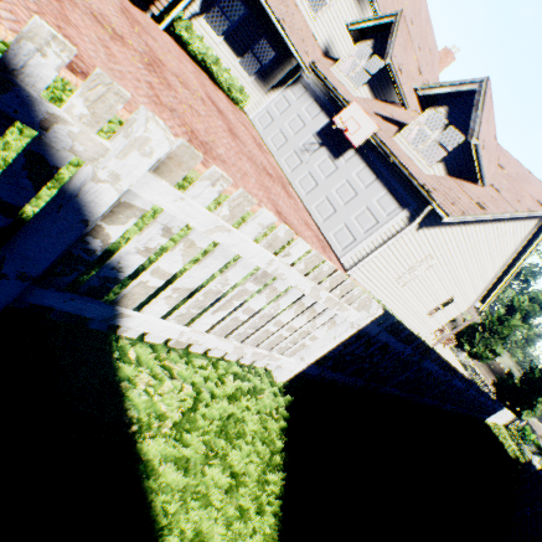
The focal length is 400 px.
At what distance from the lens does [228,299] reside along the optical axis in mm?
2768

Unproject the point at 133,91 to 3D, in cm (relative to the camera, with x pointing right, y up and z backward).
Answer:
(-228, 301, -731)

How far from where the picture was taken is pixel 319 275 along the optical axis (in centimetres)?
298

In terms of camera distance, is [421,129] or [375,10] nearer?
[421,129]

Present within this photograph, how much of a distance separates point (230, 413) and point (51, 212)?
197cm

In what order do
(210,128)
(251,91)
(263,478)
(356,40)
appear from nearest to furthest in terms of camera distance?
(263,478)
(210,128)
(356,40)
(251,91)

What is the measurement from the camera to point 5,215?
5.79 ft

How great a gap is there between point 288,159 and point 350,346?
13.0 meters

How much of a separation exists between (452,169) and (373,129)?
9.78 ft

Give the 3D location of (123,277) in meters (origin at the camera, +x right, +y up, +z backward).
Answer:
(-0.78, -0.04, -2.25)

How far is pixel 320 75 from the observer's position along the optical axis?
52.9 feet

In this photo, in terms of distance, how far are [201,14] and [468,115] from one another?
10051 millimetres

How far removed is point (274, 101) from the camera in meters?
17.9

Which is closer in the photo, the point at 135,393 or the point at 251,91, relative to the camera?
the point at 135,393

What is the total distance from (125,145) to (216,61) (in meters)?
16.3

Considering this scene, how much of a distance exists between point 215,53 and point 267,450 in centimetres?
1669

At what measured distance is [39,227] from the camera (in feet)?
5.85

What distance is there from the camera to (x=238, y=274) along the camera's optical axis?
8.56 ft

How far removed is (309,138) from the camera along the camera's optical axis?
15980 millimetres

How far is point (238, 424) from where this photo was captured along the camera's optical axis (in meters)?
3.06

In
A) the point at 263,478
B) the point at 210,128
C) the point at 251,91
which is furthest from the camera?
the point at 251,91

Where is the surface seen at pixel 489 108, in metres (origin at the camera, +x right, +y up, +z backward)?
(7.12, 5.28, -12.60)

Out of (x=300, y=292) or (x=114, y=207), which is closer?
(x=114, y=207)
